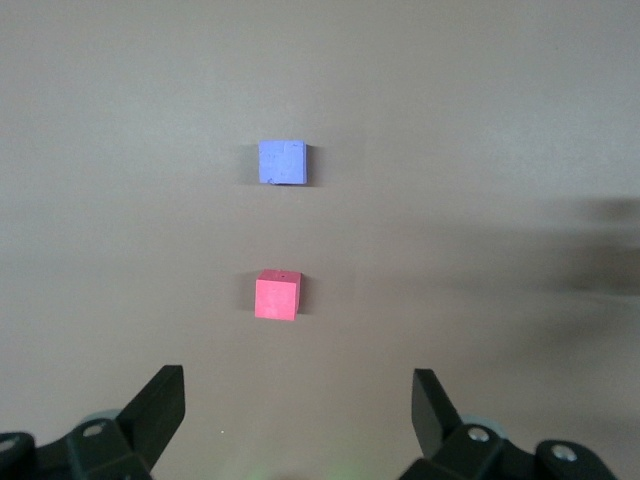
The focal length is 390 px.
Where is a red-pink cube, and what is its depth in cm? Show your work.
Position in the image: (276, 285)
Edge pixels: (274, 318), (279, 270)
Size in the image = √((279 − 274)² + (318 − 270)²) = 48 px
Real size ≈ 7.4 cm
Depth = focal length × real size / size in the image = 390 × 7.4 / 48 = 60.1 cm
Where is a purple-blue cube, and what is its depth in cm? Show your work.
Position in the image: (283, 157)
Edge pixels: (259, 162), (305, 162)
Size in the image = 305 − 259 = 46 px
Real size ≈ 6.4 cm
Depth = focal length × real size / size in the image = 390 × 6.4 / 46 = 54.3 cm
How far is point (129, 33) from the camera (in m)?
0.571
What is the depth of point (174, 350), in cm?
66.0
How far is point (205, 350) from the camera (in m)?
0.657
